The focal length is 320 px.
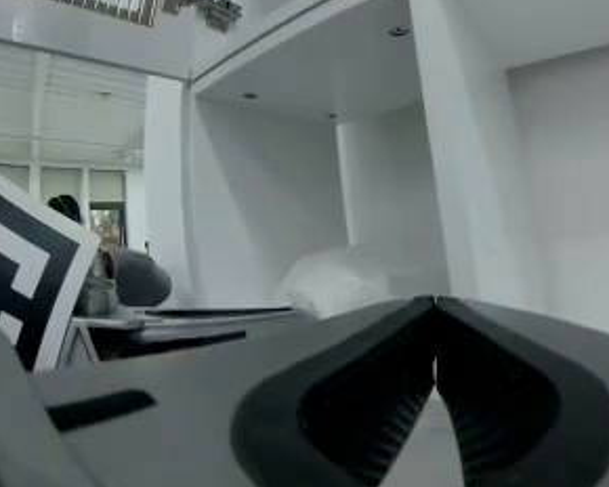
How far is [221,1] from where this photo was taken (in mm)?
325

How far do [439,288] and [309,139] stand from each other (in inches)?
10.72

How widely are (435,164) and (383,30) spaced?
127 mm

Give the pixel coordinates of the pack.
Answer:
(337,280)

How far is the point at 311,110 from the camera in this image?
15.07 inches

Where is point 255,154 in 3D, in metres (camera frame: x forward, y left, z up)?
(0.375, 0.060, 0.099)

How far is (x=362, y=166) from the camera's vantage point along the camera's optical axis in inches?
18.71

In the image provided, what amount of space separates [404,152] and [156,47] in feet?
1.07

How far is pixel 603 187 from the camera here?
24.7cm

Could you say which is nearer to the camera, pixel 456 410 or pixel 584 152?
pixel 456 410

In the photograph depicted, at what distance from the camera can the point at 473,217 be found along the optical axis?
0.14 m

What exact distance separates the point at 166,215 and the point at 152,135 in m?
0.36

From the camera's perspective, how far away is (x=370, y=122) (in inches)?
17.66

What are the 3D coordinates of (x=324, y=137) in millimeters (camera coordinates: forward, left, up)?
(449, -23, 150)

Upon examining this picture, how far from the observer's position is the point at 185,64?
1.042 ft

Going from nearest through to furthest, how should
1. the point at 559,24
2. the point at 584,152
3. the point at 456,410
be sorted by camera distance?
the point at 456,410 → the point at 559,24 → the point at 584,152

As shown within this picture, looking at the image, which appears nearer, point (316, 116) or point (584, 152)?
point (584, 152)

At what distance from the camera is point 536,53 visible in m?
0.23
